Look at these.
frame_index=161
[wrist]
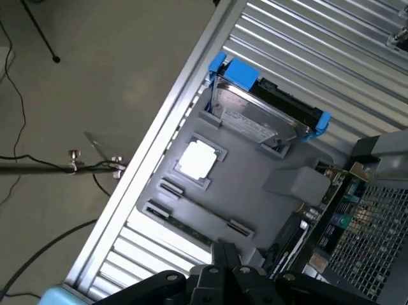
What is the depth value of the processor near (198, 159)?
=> I'd estimate 14in.
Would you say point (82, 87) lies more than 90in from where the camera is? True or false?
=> false
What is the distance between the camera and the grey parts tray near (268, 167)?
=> I'd estimate 14in.
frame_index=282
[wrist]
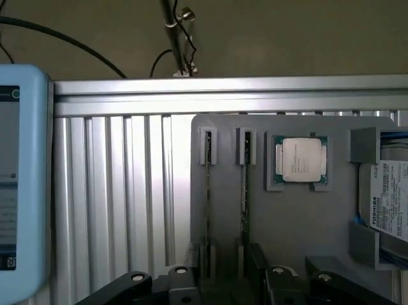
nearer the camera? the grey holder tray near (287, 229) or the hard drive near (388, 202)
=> The hard drive is closer to the camera.
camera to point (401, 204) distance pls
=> Close to 8in.
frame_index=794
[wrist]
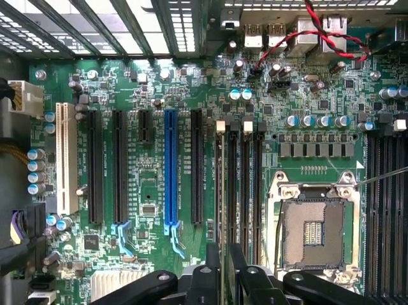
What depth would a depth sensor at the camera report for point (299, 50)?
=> The depth is 7in.
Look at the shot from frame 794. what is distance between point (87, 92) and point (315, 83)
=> Somewhere around 7in.
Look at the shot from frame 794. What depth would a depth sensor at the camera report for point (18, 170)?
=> It's 8in away.
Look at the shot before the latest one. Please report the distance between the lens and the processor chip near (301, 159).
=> That's 9in.
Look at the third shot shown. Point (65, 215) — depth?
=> About 8in.
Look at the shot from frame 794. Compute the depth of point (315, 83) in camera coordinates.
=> About 8in from the camera.
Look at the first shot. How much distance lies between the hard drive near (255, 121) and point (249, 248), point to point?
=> The distance is about 7in.
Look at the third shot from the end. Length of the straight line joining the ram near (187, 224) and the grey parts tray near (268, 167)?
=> About 6in apart.
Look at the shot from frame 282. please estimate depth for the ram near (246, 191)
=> I'd say 10in.
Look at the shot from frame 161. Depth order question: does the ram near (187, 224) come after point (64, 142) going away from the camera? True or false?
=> false
